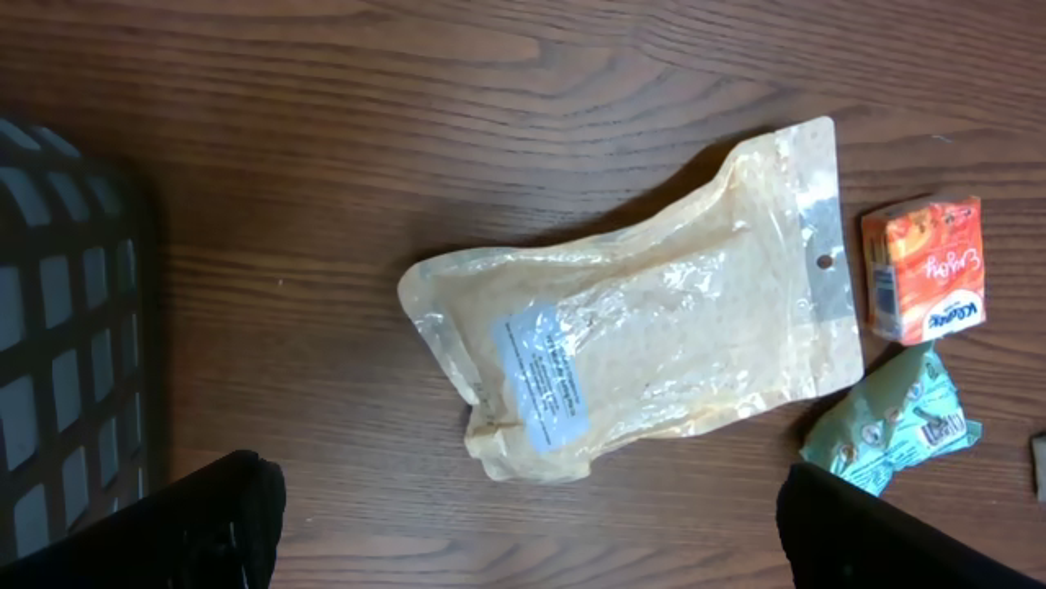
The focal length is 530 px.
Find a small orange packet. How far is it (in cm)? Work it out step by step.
Position in the image: (924, 251)
Endpoints: (919, 198), (932, 340)
Apparent size = √((932 - 919)² + (340 - 198)²) = 143 px
Actual size ≈ 7.9 cm
Distance = focal length · actual size / apparent size = 530 · 7.9 / 143 = 29.3 cm
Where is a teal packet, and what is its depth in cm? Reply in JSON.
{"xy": [899, 424], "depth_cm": 29.9}
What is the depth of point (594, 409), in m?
0.272
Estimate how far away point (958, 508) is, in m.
0.362
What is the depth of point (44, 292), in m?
0.166
